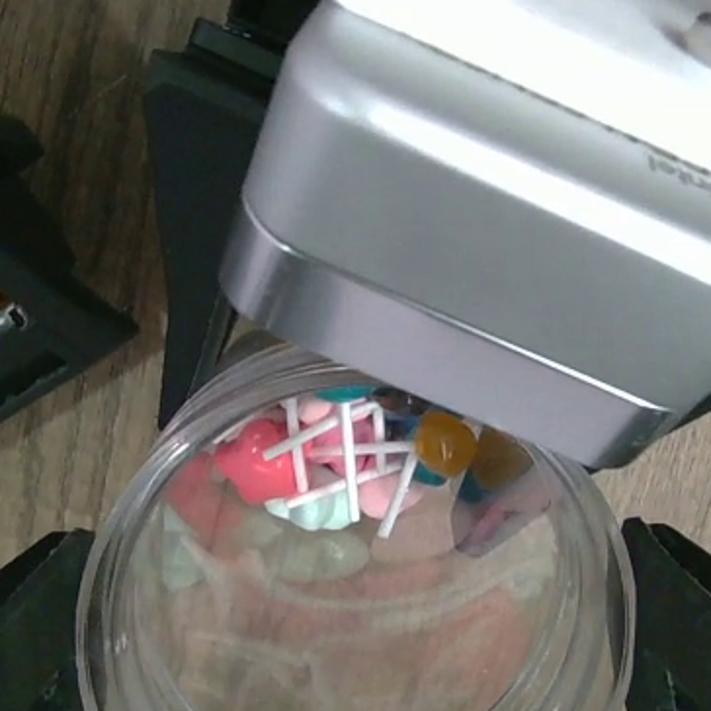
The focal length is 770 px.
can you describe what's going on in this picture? a clear round container is seen from above, with colorful candy-like pieces and thin white sticks inside it. a silver device with rounded edges covers much of the upper right, and there are black parts around the sides. everything is above a brown surface that looks like wood.
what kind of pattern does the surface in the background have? brownish wood grain
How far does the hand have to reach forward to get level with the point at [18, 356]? I'd say 7 centimeters.
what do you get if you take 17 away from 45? 45 minus 17 is 28.
